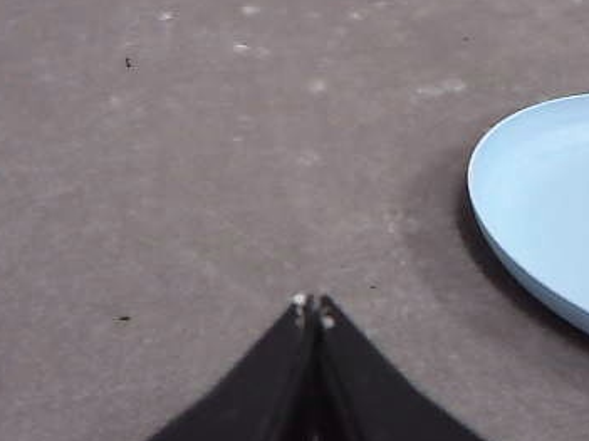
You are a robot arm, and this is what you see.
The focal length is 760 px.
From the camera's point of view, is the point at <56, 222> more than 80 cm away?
No.
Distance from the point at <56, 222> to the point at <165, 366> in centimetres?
10.9 cm.
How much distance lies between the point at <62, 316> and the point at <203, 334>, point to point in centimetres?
5.8 cm.
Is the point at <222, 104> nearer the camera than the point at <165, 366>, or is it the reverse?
The point at <165, 366>.
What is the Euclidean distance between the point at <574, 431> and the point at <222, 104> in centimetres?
27.7 cm.
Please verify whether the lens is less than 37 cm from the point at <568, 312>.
Yes.
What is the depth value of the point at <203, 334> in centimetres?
30.0 cm.
